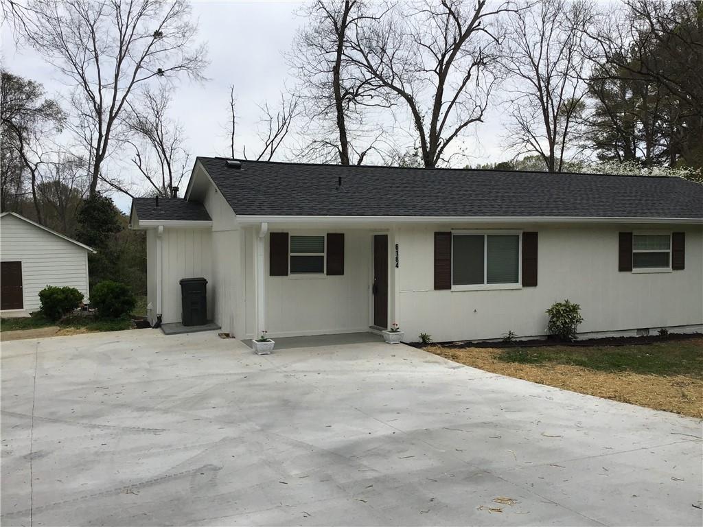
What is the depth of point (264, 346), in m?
8.969
